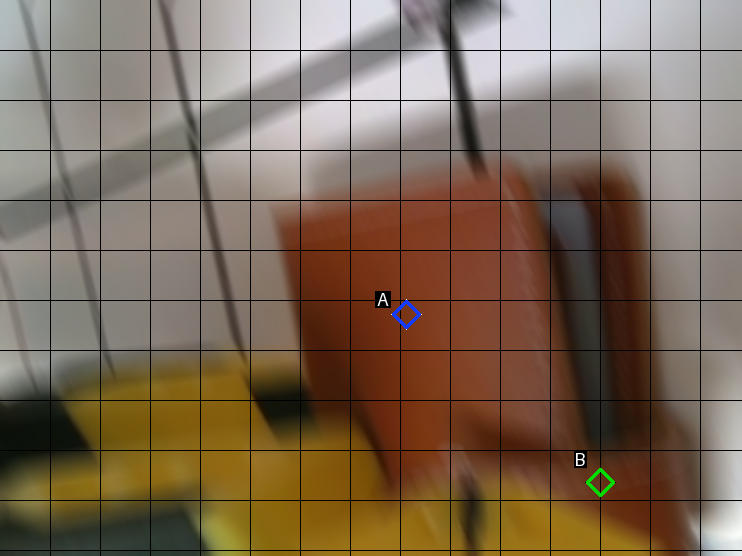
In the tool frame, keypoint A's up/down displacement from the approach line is 0.9 cm up.
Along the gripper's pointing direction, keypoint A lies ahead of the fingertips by 4.0 cm.
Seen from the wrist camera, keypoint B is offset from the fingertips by 1.9 cm right.
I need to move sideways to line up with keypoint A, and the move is 1.1 cm left.
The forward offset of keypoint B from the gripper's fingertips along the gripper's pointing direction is 1.0 cm.
